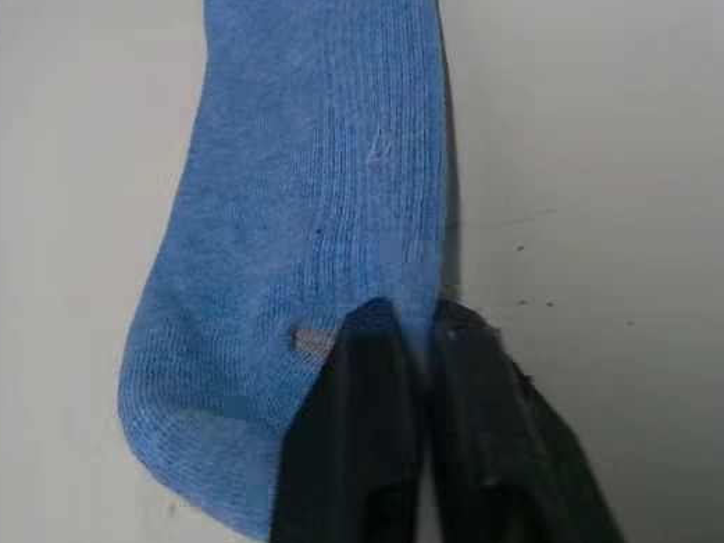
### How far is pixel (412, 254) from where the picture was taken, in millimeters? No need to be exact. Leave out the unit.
100

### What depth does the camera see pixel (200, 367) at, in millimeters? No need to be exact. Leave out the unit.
117

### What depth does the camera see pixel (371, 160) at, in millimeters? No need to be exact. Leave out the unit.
113

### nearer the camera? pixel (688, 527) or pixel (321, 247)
pixel (688, 527)

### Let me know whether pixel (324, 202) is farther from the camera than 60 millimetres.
yes

